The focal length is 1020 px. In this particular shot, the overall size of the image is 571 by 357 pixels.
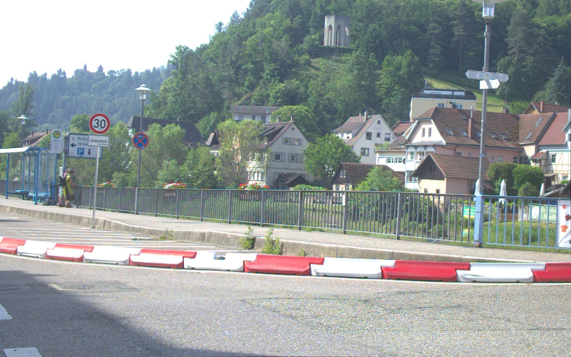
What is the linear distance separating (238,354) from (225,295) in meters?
3.72

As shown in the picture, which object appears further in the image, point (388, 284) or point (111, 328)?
point (388, 284)

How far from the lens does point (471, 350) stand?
8.10m

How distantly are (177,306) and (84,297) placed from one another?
1.22m

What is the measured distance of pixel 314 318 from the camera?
384 inches

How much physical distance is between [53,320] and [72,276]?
13.9 feet

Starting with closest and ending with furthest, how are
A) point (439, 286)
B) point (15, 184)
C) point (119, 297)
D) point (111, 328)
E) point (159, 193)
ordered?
point (111, 328) → point (119, 297) → point (439, 286) → point (159, 193) → point (15, 184)

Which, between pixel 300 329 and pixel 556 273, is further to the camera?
pixel 556 273

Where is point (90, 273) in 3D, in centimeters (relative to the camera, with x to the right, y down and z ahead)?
(-265, 134, 1399)

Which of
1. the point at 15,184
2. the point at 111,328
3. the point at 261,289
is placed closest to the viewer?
the point at 111,328

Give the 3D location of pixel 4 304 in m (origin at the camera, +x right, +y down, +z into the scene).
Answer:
(-2.87, 1.33, 10.49)

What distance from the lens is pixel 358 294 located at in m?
11.8

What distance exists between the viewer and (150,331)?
348 inches

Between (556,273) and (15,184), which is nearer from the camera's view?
(556,273)

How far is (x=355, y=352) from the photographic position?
7.97 m

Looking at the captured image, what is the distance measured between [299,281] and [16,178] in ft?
153

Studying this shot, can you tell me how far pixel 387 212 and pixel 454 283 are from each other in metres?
6.27

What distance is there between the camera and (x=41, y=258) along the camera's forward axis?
651 inches

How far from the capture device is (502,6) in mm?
17353

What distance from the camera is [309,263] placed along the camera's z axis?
14254 millimetres

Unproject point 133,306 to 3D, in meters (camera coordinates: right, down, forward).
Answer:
(-1.53, 1.34, 10.40)

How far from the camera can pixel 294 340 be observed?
8.55 metres

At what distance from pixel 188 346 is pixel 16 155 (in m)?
45.6
